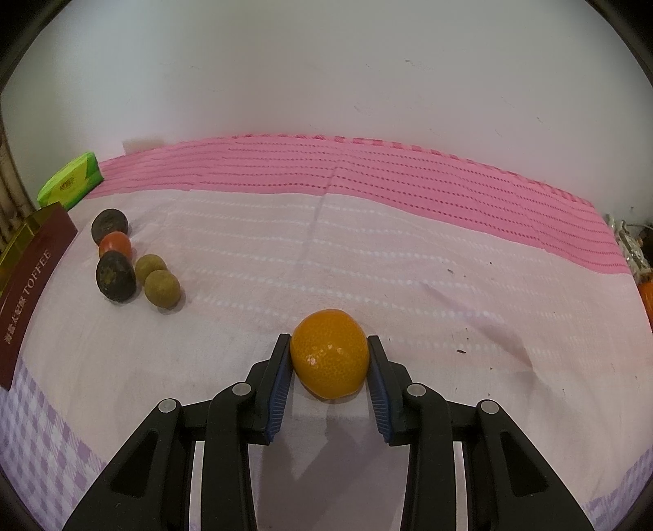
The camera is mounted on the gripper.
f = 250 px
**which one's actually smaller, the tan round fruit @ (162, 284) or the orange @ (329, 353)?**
the tan round fruit

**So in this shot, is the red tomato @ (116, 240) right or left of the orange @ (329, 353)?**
left

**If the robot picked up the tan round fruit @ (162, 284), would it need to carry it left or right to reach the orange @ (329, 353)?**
right

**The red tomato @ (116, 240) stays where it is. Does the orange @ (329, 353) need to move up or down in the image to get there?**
up

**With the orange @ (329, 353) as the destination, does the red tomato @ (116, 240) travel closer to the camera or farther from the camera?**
closer

